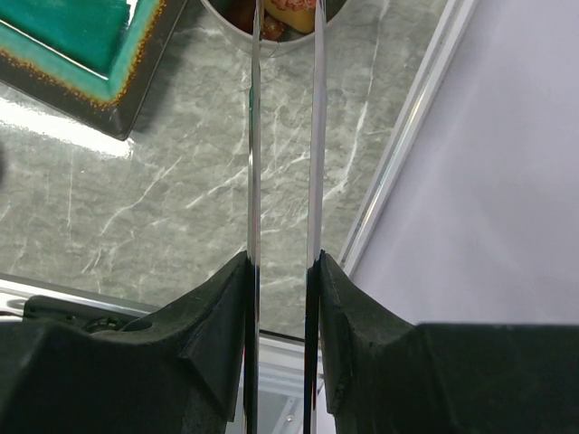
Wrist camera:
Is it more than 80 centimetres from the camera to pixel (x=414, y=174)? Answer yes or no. no
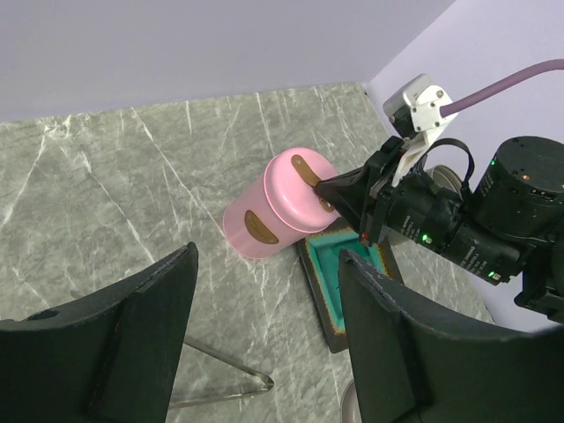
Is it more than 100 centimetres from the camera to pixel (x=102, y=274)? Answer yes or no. no
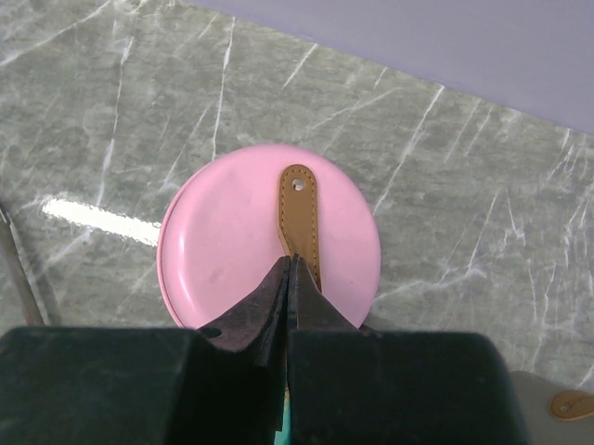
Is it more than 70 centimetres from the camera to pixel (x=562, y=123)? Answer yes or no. no
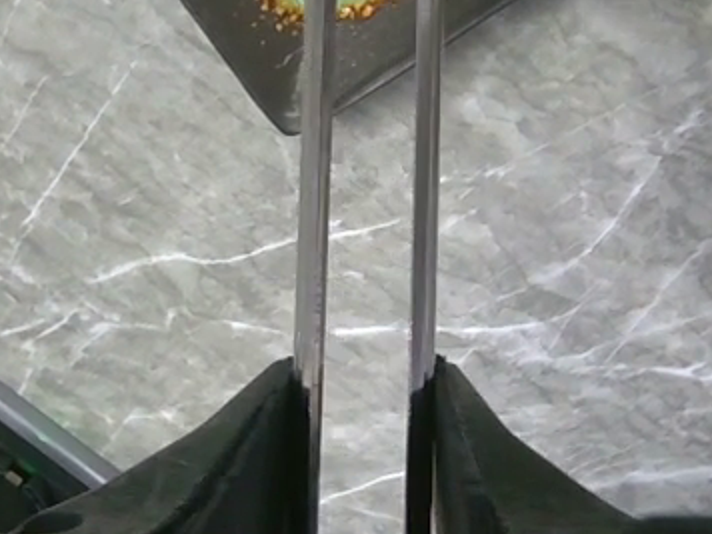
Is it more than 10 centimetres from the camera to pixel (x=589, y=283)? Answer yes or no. yes
